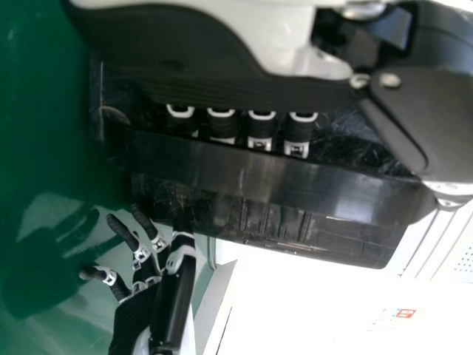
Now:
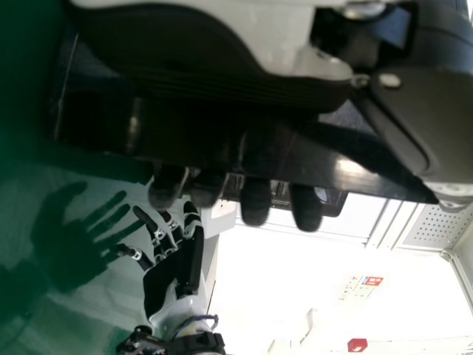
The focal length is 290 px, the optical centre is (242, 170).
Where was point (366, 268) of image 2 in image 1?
[399, 301]
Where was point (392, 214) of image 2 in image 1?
[435, 241]
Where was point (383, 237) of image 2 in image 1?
[423, 266]
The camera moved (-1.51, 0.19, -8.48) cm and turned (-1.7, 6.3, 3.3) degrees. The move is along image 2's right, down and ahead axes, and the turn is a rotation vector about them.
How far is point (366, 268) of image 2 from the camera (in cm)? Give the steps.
Match in image 1: (399, 301)
Lens distortion: too large to triangulate
Depth by eye: about 70.2 cm
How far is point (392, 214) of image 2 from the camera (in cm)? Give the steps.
Match in image 1: (435, 241)
Lens distortion: too large to triangulate
Depth by eye: about 60.8 cm
